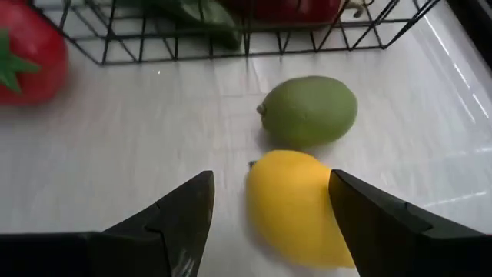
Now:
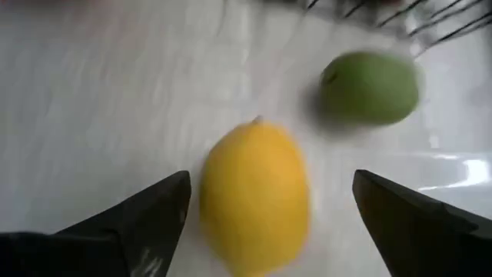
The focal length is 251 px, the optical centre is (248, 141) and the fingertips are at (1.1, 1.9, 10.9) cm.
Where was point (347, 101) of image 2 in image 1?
[286, 126]
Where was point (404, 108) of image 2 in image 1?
[342, 119]
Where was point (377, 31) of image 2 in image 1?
[321, 52]
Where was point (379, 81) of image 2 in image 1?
[305, 102]
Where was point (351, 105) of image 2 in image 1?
[291, 129]
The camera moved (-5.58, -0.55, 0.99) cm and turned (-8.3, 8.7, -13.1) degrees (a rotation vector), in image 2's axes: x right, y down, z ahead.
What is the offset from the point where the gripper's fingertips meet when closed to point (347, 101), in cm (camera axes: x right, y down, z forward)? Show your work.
Match in image 1: (286, 126)
Lens distortion: small
Corrected for the turn = (286, 126) rotated by (8.3, -8.7, 13.1) degrees = (255, 94)
Disparity in x = 255 − 347 = -92 px
Pixels from centre = 255 − 248 = 7 px
Depth = (focal length × move right − pixels from centre × move ahead) / disparity = (251 × (-5.58) − 7 × 0.99) / (-92) = (-1400.58 − 6.93) / (-92) = -1407.51 / (-92) = 15.3 cm
Right of the camera = (x − centre x) × depth / focal length = (347 − 248) × 15.3 / 251 = 6.0 cm
Down from the camera = (y − centre y) × depth / focal length = (101 − 141) × 15.3 / 251 = -2.4 cm
Offset = (right, down, depth) − fingertips = (6.0, -2.4, 15.3) − (1.1, 1.9, 10.9) = (4.9, -4.3, 4.4) cm
If I closed now, would that point be between the fingertips? no
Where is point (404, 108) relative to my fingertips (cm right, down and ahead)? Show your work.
Match in image 1: (342, 119)
Lens distortion: small
Corrected for the turn = (342, 119) rotated by (8.3, -8.7, 13.1) degrees = (309, 101)
Disparity in x = 309 − 404 = -95 px
Pixels from centre = 309 − 248 = 61 px
Depth = (focal length × move right − pixels from centre × move ahead) / disparity = (251 × (-5.58) − 61 × 0.99) / (-95) = (-1400.58 − 60.39) / (-95) = -1460.97 / (-95) = 15.4 cm
Right of the camera = (x − centre x) × depth / focal length = (404 − 248) × 15.4 / 251 = 9.6 cm
Down from the camera = (y − centre y) × depth / focal length = (108 − 141) × 15.4 / 251 = -2.0 cm
Offset = (right, down, depth) − fingertips = (9.6, -2.0, 15.4) − (1.1, 1.9, 10.9) = (8.5, -3.9, 4.5) cm
If I closed now, would that point be between the fingertips? no
